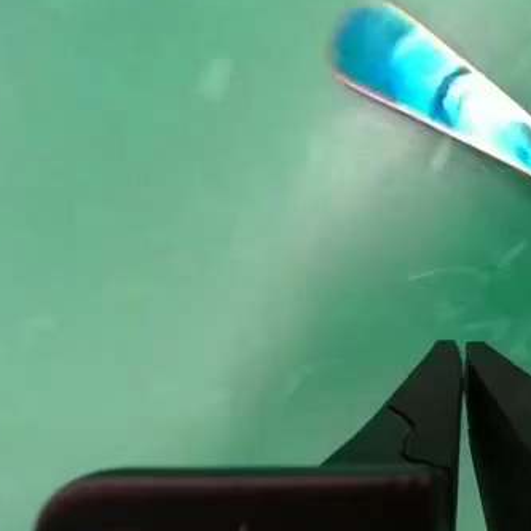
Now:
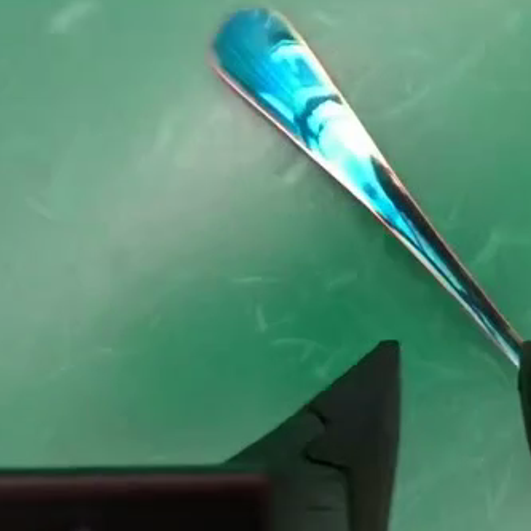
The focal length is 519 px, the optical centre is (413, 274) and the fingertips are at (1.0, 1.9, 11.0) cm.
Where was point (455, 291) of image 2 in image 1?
out of view
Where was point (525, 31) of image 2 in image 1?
out of view
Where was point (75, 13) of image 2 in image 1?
[223, 73]
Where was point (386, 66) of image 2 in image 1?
[505, 13]
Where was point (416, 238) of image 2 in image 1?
out of view
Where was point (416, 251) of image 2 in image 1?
out of view
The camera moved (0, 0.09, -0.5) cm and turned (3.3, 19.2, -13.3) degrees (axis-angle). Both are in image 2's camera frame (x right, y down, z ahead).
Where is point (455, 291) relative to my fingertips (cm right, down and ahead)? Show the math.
Match in image 1: out of view, so can't triangulate
Depth by eye ≈ 13.2 cm
Right of the camera = (x - centre x) * depth / focal length = (455 - 413) * 13.2 / 519 = 1.1 cm
Down from the camera = (y - centre y) * depth / focal length = (291 - 274) * 13.2 / 519 = 0.4 cm
From the fingertips = (right, down, depth) - fingertips = (1.1, 0.4, 13.2) - (1.0, 1.9, 11.0) = (0.1, -1.5, 2.2) cm
Would closing now pinch that exact spot? no
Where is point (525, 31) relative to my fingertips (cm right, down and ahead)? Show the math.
Match in image 1: out of view, so can't triangulate
Depth by eye ≈ 13.0 cm
Right of the camera = (x - centre x) * depth / focal length = (525 - 413) * 13.0 / 519 = 2.8 cm
Down from the camera = (y - centre y) * depth / focal length = (31 - 274) * 13.0 / 519 = -6.1 cm
From the fingertips = (right, down, depth) - fingertips = (2.8, -6.1, 13.0) - (1.0, 1.9, 11.0) = (1.8, -8.0, 2.0) cm
Would closing now pinch that exact spot? no
